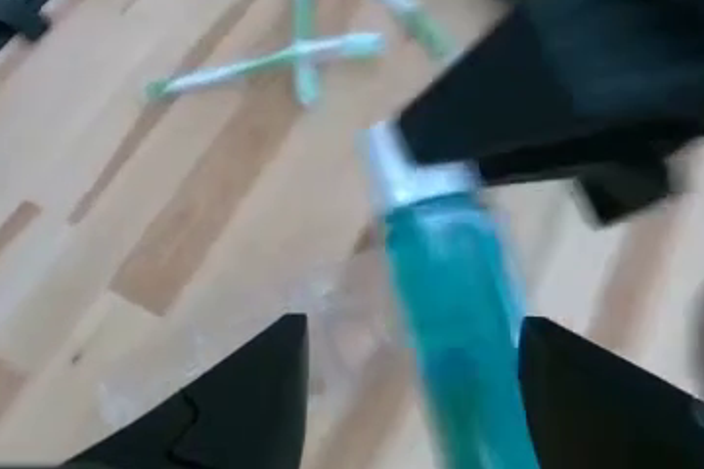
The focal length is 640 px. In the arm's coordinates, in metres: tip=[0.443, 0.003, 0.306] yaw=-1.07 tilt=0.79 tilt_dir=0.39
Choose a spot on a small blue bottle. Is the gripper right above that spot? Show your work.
Small blue bottle: at (456, 288)
Going straight down, the gripper lands at: (314, 467)
Offset right in the image: about 0.011 m
Offset up in the image: about 0.013 m
Image right, in the arm's axes = (cos(yaw), sin(yaw)) = (cos(-1.07), sin(-1.07)) = (0.480, -0.877)
Image up, in the arm's axes = (-sin(yaw), cos(yaw)) = (0.877, 0.480)
Move = offset right * image right + offset up * image up = 0.011 * (0.480, -0.877) + 0.013 * (0.877, 0.480) = (0.017, -0.003) m
New position = tip + move = (0.443, 0.003) + (0.017, -0.003) = (0.460, 0.000) m
Length of the move = sqrt(0.017^2 + (-0.003)^2) = 0.017 m
Lined up (within 0.02 m)? 0.017 < 0.02, so yes
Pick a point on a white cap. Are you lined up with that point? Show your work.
White cap: at (407, 182)
Going straight down, the gripper lands at: (314, 467)
Offset right in the image: about 0.001 m
Offset up in the image: about 0.035 m
Image right, in the arm's axes = (cos(yaw), sin(yaw)) = (cos(-1.07), sin(-1.07)) = (0.480, -0.877)
Image up, in the arm's axes = (-sin(yaw), cos(yaw)) = (0.877, 0.480)
Move = offset right * image right + offset up * image up = 0.001 * (0.480, -0.877) + 0.035 * (0.877, 0.480) = (0.031, 0.016) m
New position = tip + move = (0.443, 0.003) + (0.031, 0.016) = (0.474, 0.019) m
Length of the move = sqrt(0.031^2 + 0.016^2) = 0.035 m
Lined up (within 0.02 m)? 0.035 >= 0.02, so no
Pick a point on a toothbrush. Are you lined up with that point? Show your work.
Toothbrush: at (356, 45)
Going straight down, the gripper lands at: (314, 467)
Offset right in the image: about 0.023 m
Offset up in the image: about 0.323 m
Image right, in the arm's axes = (cos(yaw), sin(yaw)) = (cos(-1.07), sin(-1.07)) = (0.480, -0.877)
Image up, in the arm's axes = (-sin(yaw), cos(yaw)) = (0.877, 0.480)
Move = offset right * image right + offset up * image up = 0.023 * (0.480, -0.877) + 0.323 * (0.877, 0.480) = (0.294, 0.135) m
New position = tip + move = (0.443, 0.003) + (0.294, 0.135) = (0.737, 0.138) m
Length of the move = sqrt(0.294^2 + 0.135^2) = 0.324 m
Lined up (within 0.02 m)? 0.324 >= 0.02, so no
